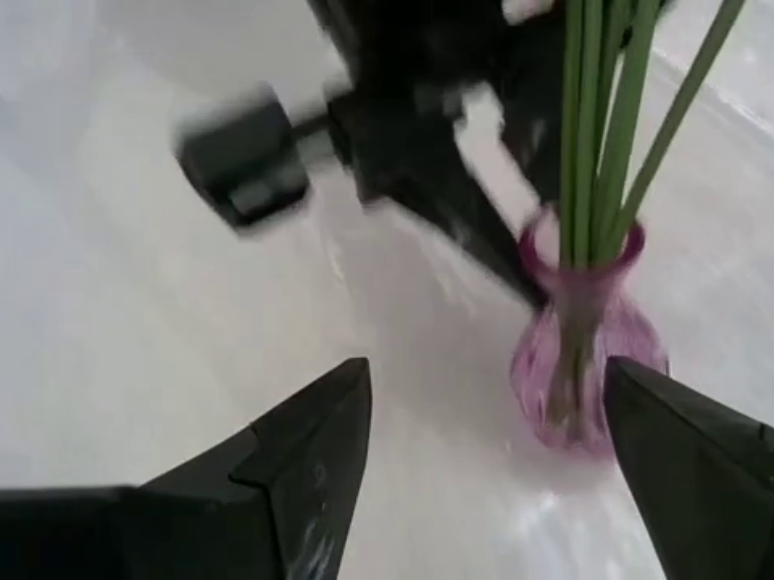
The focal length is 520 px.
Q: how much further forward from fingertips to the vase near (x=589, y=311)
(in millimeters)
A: 69 millimeters
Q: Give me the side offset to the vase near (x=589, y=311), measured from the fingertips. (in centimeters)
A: 4.0 centimeters right
